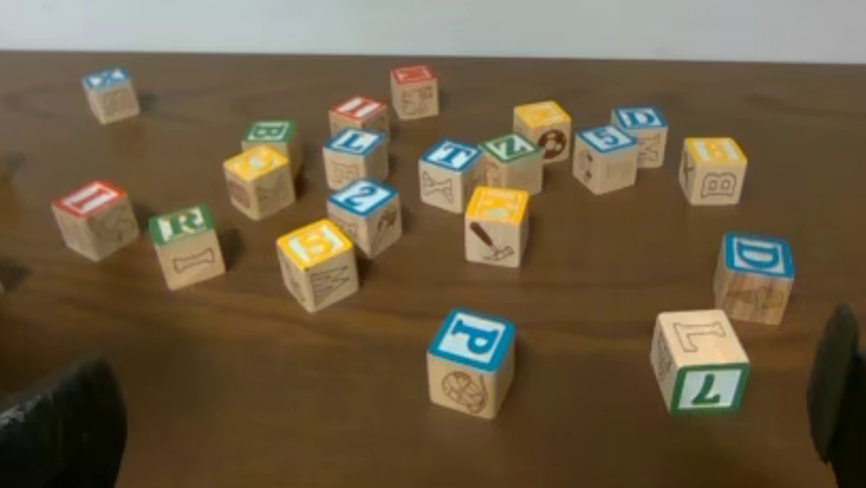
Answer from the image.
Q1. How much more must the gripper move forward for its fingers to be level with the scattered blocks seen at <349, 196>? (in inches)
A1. 11in.

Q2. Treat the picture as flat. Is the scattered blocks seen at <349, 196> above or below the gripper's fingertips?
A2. Above.

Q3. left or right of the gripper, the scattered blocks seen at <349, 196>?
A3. Left.

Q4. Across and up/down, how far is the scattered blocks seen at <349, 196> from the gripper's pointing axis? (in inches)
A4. 2in left, then 4in down.

